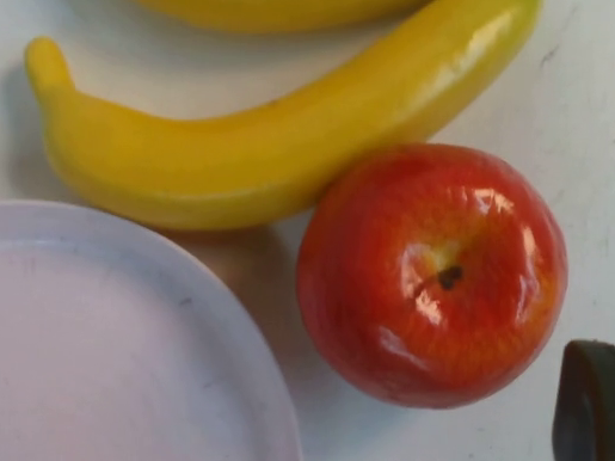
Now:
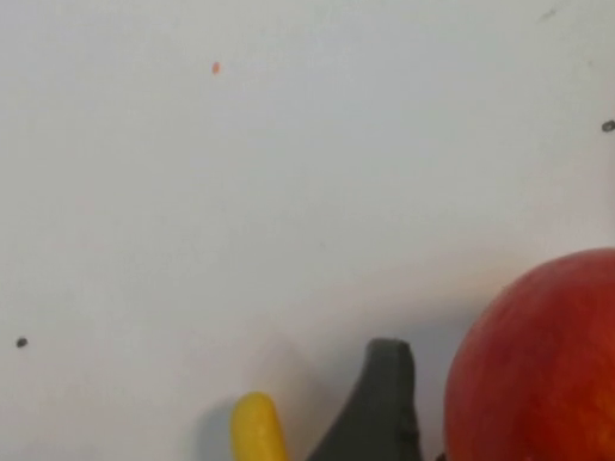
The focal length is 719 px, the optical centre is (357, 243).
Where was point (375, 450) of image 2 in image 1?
on the gripper
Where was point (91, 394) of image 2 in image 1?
out of view
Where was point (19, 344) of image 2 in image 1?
out of view
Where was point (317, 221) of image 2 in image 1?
out of view
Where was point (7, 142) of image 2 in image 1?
out of view
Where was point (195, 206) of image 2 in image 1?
out of view
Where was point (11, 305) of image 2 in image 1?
out of view
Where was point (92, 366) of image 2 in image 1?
out of view
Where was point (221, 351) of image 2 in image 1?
out of view
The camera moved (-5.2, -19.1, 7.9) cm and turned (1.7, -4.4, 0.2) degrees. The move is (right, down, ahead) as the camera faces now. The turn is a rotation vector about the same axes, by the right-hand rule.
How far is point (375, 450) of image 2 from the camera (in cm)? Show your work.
Match in image 1: it moves with the camera, so can't triangulate
Estimated depth ≈ 7.7 cm
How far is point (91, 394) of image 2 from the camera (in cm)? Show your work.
Match in image 1: out of view, so can't triangulate
Estimated depth ≈ 21.1 cm
